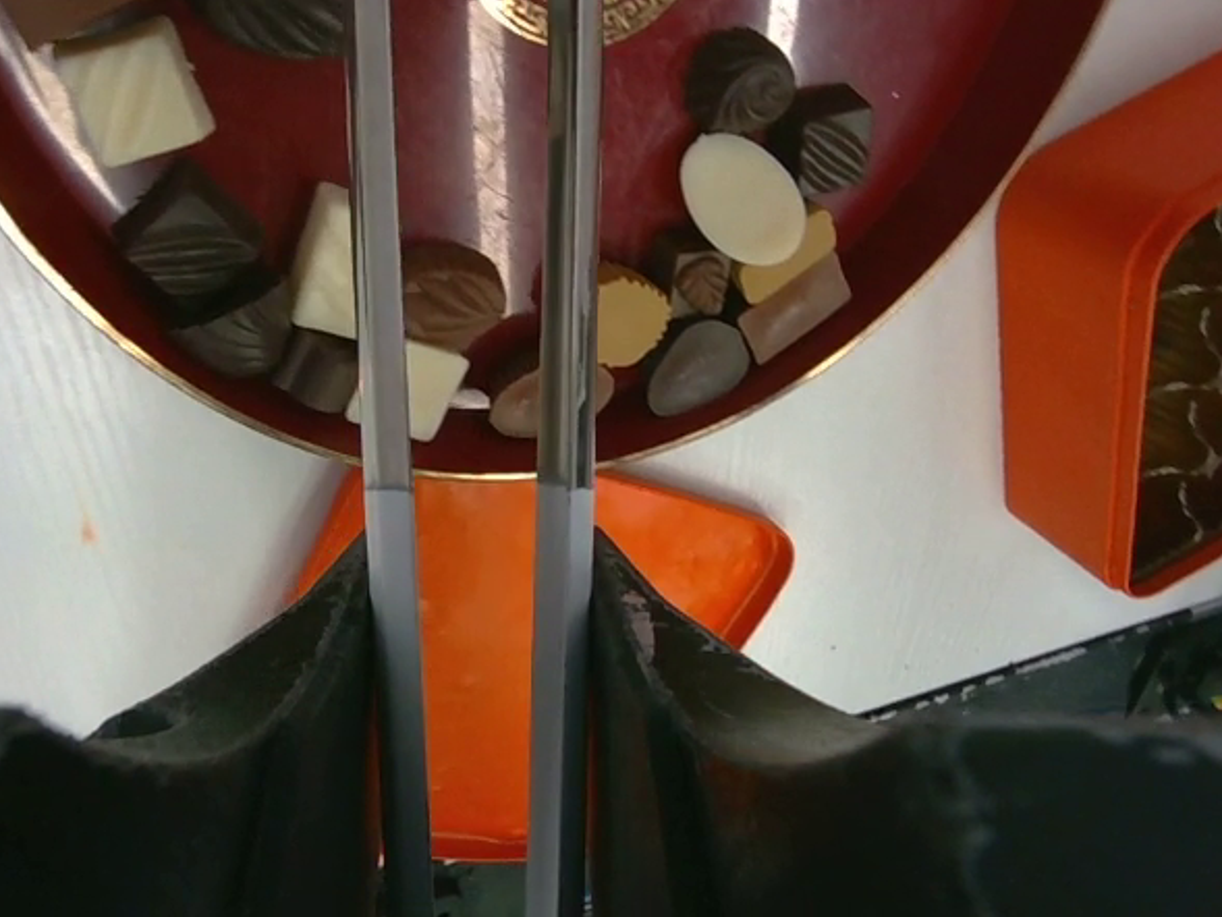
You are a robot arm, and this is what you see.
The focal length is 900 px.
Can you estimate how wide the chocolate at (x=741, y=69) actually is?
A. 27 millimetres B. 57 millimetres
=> A.
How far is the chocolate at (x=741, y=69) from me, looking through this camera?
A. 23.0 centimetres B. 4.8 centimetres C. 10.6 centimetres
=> A.
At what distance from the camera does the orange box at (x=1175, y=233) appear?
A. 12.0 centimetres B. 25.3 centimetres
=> B.
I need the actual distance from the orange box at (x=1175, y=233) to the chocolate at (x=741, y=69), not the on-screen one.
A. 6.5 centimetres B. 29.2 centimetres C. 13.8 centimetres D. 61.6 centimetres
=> C.
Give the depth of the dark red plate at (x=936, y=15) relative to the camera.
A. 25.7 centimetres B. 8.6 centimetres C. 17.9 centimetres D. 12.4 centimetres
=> A.
